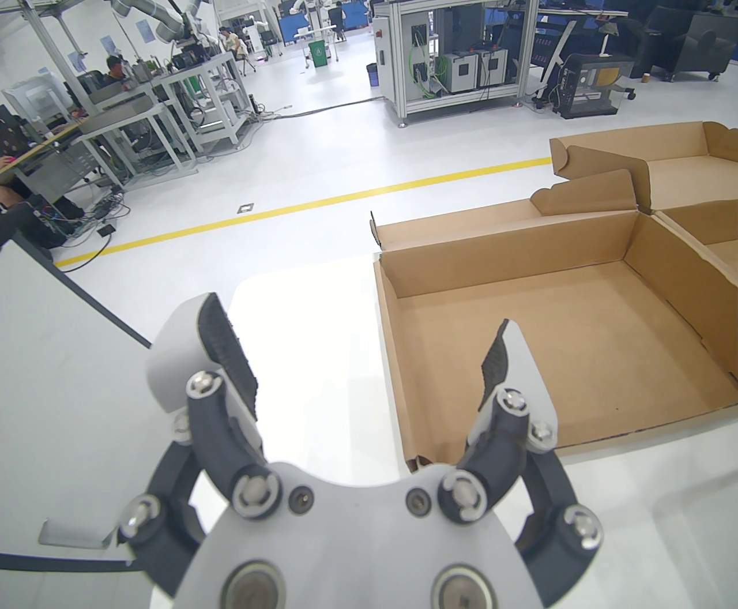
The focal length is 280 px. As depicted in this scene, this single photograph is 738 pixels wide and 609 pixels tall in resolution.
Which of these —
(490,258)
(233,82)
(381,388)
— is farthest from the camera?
(233,82)

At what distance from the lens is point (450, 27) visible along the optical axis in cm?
247.8

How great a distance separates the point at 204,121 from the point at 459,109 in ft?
9.26

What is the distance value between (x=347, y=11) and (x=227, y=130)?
4.58m

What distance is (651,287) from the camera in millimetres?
299

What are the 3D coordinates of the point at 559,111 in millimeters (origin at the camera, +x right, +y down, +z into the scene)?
(1775, -1753, 2309)

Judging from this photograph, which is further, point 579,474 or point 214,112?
point 214,112

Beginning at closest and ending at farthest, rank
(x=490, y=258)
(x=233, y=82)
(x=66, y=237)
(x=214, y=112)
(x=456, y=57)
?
1. (x=490, y=258)
2. (x=456, y=57)
3. (x=66, y=237)
4. (x=214, y=112)
5. (x=233, y=82)

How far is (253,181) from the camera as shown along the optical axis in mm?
2480

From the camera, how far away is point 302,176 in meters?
2.35

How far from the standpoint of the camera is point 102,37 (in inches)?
146.34

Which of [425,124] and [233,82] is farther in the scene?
[233,82]

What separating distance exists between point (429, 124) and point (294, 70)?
4160mm

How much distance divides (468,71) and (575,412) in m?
3.15

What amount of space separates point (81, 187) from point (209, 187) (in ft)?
8.00

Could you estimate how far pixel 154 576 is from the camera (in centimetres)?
5.1

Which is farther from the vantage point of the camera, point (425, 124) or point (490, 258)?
point (425, 124)

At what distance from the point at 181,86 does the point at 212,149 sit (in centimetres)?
65.3

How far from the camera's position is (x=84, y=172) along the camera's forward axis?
9.343ft

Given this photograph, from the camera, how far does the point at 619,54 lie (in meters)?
1.99

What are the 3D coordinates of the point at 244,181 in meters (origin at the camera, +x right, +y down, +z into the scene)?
(-1.069, -1.175, 2.512)

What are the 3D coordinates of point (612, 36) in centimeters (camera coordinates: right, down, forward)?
(206.1, -222.5, 191.8)

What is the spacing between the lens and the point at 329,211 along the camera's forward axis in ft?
6.27
